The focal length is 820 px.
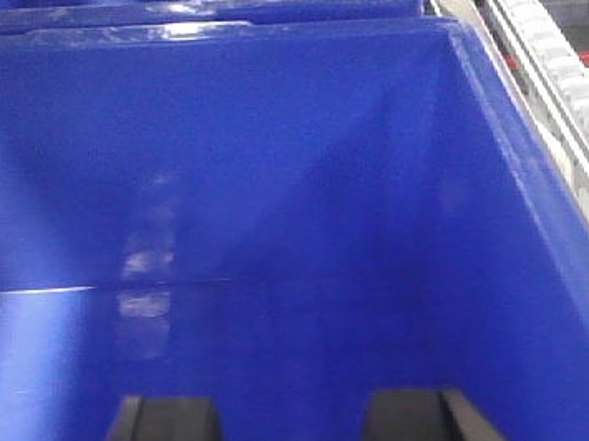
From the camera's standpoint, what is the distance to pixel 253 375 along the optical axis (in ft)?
1.54

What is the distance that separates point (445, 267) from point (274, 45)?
154 millimetres

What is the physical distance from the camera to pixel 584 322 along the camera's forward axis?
280mm

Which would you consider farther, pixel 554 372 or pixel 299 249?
pixel 299 249

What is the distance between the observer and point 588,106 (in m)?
0.72

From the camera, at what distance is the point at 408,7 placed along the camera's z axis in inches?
18.03

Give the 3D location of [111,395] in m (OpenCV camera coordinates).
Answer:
(-0.102, 0.098, 0.461)

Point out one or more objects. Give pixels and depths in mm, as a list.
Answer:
- blue bin (171,155): 473 mm

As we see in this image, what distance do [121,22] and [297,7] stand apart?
0.10 metres

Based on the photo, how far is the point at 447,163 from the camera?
450 mm

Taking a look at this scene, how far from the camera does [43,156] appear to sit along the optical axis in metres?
0.47

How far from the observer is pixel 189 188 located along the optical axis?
487 mm

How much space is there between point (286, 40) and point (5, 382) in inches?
9.77

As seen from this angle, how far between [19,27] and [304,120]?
0.542 ft

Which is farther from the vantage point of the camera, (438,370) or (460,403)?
(438,370)

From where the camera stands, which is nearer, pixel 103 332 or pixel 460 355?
pixel 460 355

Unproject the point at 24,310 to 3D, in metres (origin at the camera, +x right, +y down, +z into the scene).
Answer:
(-0.168, 0.056, 0.512)

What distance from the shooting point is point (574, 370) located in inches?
11.28
